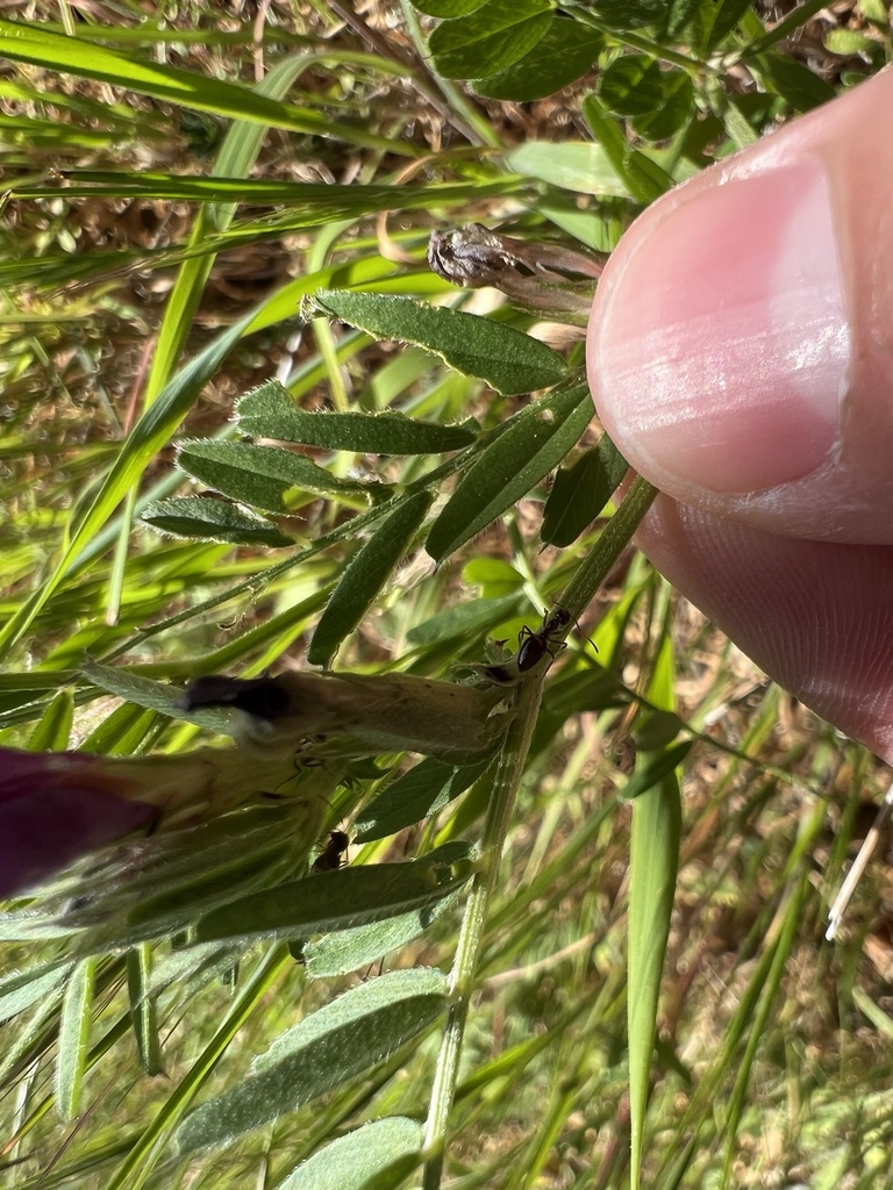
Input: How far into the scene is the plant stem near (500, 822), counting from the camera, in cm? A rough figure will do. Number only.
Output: 7
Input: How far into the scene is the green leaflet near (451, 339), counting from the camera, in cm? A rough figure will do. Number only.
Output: 7
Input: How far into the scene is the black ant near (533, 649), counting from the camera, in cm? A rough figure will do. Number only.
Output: 7
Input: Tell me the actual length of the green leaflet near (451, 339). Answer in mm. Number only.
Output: 13
